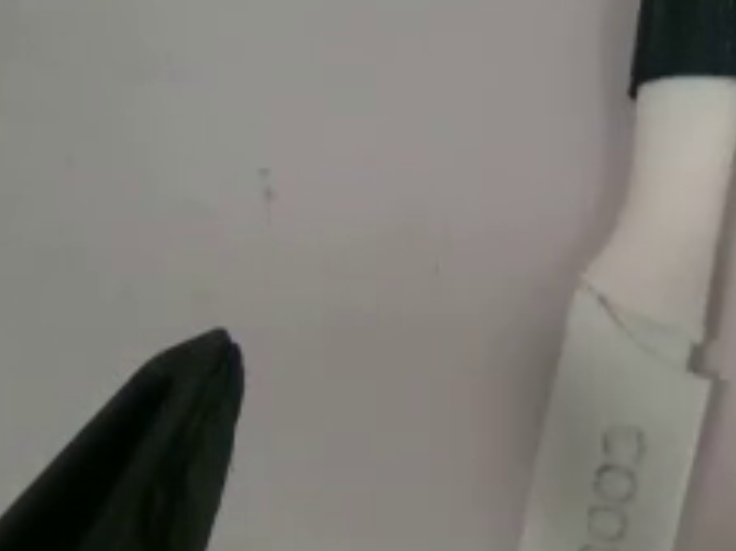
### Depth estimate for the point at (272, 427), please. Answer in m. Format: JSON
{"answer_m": 0.200}

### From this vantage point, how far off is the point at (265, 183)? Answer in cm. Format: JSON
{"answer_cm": 20.7}

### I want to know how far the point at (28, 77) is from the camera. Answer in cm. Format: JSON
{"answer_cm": 22.3}

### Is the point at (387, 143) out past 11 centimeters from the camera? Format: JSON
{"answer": true}

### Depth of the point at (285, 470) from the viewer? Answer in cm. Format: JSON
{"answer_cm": 19.8}

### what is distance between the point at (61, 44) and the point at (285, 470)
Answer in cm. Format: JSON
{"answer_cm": 9.1}

